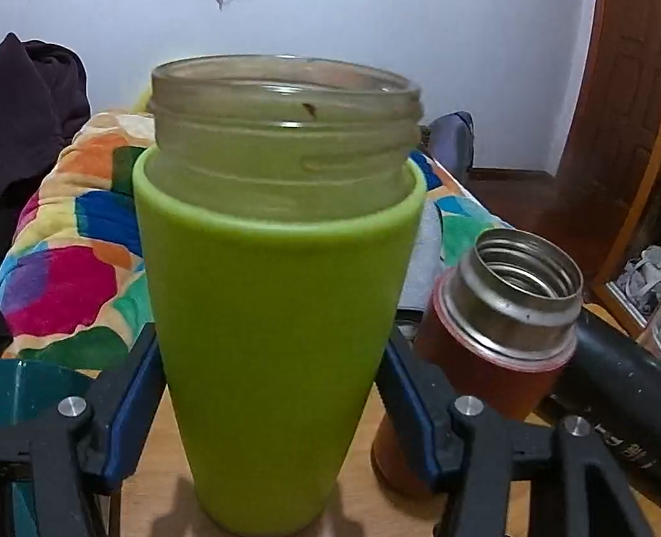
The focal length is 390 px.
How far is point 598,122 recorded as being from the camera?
181.5cm

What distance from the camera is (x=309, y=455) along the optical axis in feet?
0.33

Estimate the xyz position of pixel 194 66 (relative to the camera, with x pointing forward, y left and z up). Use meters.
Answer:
(0.067, 0.026, 0.040)

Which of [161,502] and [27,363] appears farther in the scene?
[161,502]

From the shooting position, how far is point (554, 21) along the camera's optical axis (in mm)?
1648

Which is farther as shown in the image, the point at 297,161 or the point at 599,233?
the point at 599,233

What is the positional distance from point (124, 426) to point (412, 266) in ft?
1.21

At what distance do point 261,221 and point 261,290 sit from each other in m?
0.01

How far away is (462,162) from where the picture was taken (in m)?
1.70

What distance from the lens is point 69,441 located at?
58 mm

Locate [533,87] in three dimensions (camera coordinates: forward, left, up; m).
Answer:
(1.884, -1.220, 0.997)

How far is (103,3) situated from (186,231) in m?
1.66

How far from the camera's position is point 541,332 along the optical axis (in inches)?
4.37

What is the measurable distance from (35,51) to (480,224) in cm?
95.5

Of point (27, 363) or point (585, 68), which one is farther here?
point (585, 68)

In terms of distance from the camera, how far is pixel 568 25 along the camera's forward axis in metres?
1.68

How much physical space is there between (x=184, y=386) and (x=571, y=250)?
7.510ft

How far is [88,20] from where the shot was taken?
1089 millimetres

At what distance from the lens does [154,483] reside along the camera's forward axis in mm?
162

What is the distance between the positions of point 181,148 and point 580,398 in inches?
9.81

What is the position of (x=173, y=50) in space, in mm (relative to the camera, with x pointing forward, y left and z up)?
(1296, 608, 868)

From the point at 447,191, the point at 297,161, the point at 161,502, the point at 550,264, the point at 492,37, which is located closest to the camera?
the point at 297,161

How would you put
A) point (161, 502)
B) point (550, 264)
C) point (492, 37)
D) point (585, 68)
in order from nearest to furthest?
point (550, 264)
point (161, 502)
point (492, 37)
point (585, 68)
